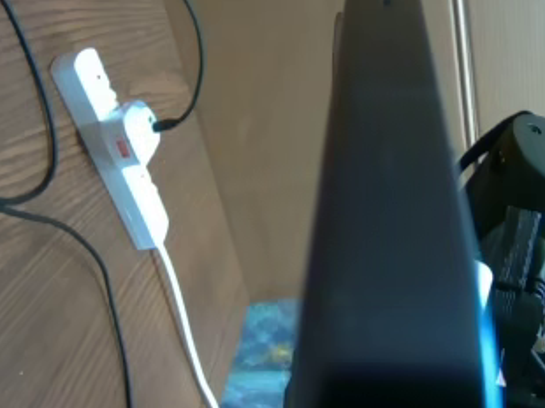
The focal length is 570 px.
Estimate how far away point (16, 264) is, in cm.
40.8
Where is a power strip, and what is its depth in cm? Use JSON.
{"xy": [120, 136], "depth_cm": 52.5}
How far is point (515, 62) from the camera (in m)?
0.907
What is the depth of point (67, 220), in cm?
48.8
